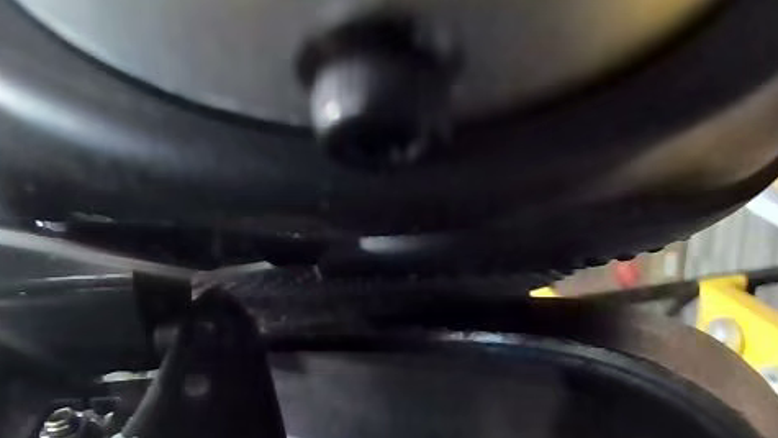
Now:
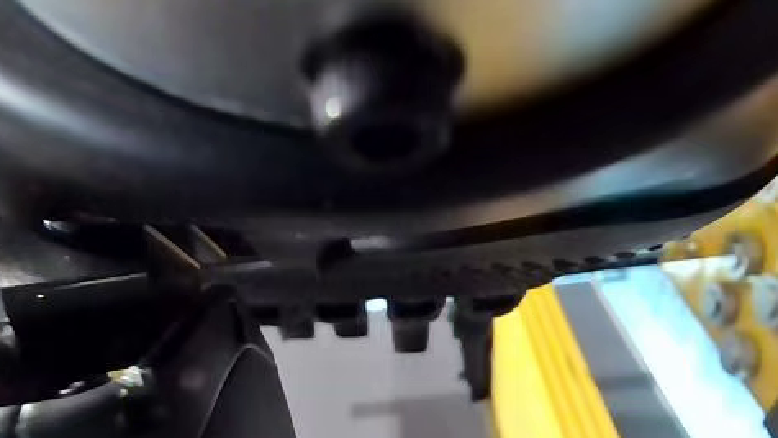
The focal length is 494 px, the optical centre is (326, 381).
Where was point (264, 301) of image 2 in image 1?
on the gripper
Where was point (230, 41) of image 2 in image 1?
moved
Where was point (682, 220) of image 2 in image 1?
on the gripper
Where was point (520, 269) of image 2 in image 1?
on the gripper
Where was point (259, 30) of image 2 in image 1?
moved
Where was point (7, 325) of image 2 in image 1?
on the gripper
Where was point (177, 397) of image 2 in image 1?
on the gripper
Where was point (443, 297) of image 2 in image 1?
on the gripper
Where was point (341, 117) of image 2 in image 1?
on the gripper
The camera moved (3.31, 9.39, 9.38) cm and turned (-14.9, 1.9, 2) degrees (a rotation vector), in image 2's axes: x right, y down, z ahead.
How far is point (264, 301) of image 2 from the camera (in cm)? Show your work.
Same point in image 1: it moves with the camera, so can't triangulate
Depth by eye: about 8.3 cm
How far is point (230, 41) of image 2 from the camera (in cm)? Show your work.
Same point in image 1: it moved, so can't triangulate
Depth by eye: about 4.3 cm
